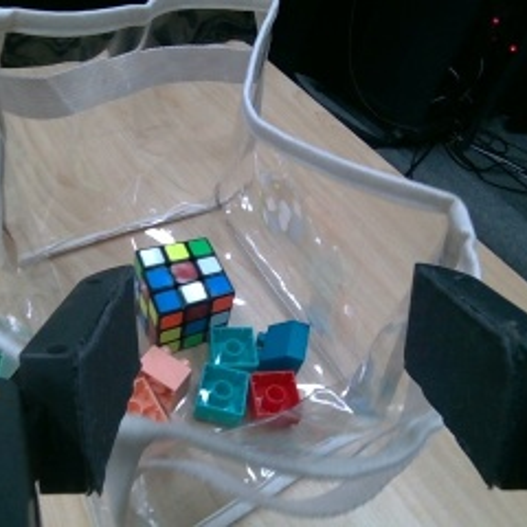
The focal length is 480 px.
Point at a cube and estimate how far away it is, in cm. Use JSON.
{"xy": [185, 290], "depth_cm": 31.7}
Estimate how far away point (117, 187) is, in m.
0.455
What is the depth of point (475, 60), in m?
1.698
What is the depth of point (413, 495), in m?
0.313
